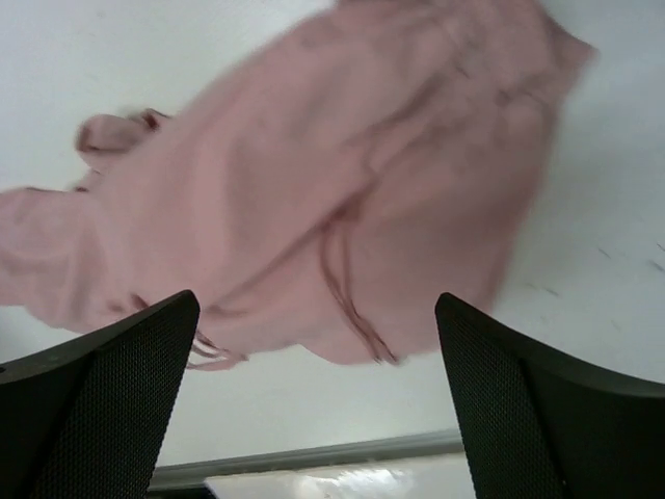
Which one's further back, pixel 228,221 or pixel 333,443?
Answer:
Pixel 333,443
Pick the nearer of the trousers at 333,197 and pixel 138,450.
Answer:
Pixel 138,450
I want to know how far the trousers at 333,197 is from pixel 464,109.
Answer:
About 10.4 cm
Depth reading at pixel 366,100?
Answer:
About 25.6 cm
